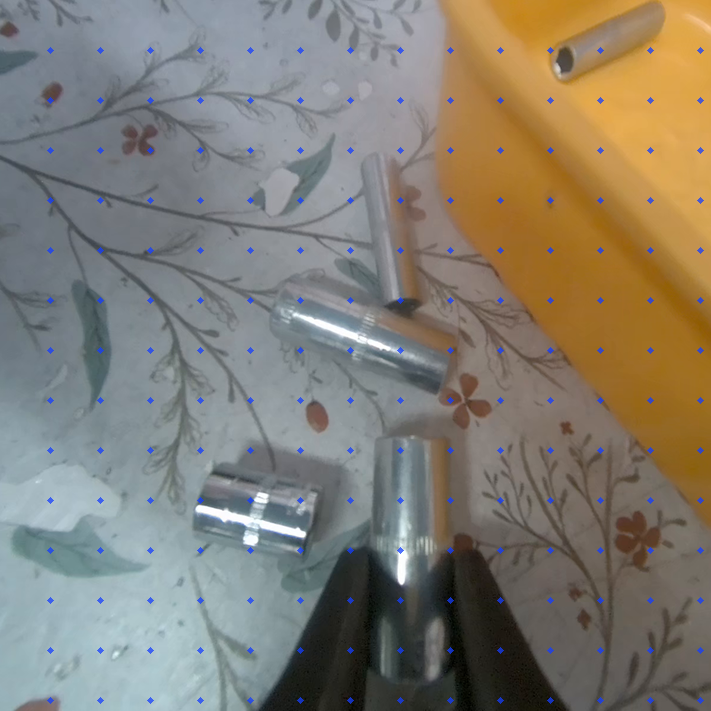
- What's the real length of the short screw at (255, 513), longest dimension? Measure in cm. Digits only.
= 2.7
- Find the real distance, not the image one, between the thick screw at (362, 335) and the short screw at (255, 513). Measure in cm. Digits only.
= 4.6
